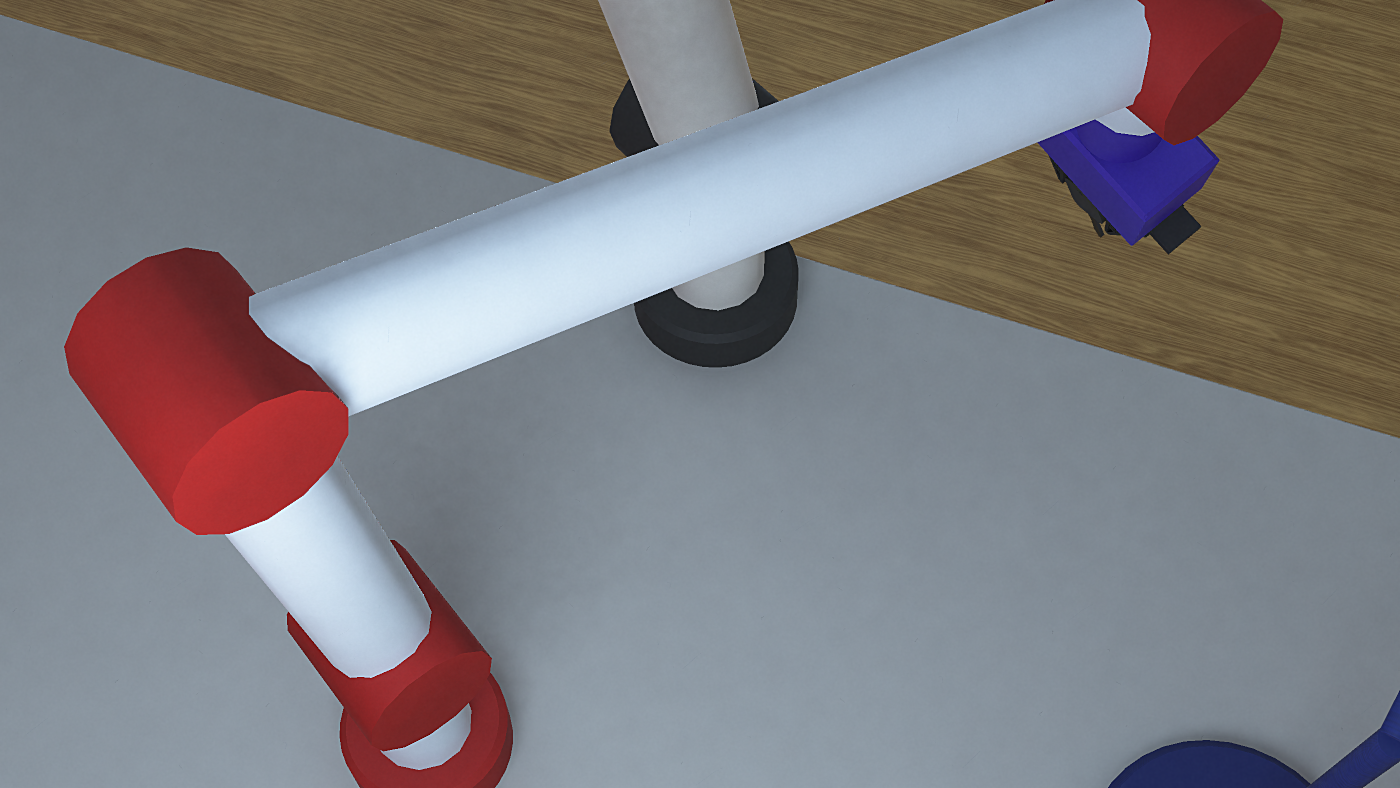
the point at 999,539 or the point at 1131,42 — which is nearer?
the point at 1131,42

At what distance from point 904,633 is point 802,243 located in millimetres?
1048

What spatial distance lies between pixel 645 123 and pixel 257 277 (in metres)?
0.308

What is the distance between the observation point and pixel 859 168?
67.1 centimetres

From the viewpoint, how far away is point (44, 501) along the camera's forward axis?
1040 mm

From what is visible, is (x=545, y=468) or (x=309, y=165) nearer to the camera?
(x=545, y=468)

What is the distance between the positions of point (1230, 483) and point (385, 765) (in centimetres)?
49.9

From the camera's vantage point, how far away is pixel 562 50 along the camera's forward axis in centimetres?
214.1

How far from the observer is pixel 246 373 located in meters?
0.577

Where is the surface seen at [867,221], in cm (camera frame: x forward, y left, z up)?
(200.9, -18.7, 19.3)

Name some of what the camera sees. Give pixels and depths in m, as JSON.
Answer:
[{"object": "key", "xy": [1086, 206], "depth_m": 1.029}]

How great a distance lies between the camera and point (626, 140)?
96.0cm

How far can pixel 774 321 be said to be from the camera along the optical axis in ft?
3.469

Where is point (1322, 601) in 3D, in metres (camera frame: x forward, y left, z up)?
(0.997, -0.345, -0.115)

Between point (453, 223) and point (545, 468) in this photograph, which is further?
point (545, 468)

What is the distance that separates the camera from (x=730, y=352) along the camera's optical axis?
1061 mm

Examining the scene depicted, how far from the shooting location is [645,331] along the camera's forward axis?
1.083 m

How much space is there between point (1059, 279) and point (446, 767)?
1211 mm
